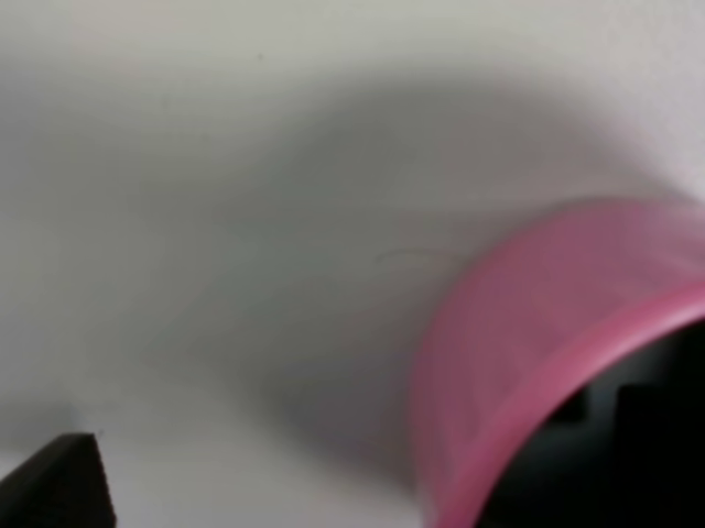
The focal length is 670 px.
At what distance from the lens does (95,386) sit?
0.478ft

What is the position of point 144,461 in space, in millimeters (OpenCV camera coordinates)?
(-48, 43, 150)

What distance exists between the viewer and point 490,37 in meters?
0.131

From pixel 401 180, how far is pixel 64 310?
76 mm

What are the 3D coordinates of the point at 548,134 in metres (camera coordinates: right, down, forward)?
(0.038, -0.027, 0.135)

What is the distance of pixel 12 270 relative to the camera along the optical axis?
13.9 centimetres

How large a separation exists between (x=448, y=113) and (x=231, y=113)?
0.142 feet

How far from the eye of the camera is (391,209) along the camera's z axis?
0.138 meters

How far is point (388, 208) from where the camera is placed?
138 millimetres

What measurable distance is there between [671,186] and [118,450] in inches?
5.16

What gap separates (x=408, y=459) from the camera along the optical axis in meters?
0.151

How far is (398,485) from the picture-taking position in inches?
6.03

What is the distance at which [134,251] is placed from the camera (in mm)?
139

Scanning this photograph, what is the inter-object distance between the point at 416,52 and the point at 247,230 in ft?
0.161
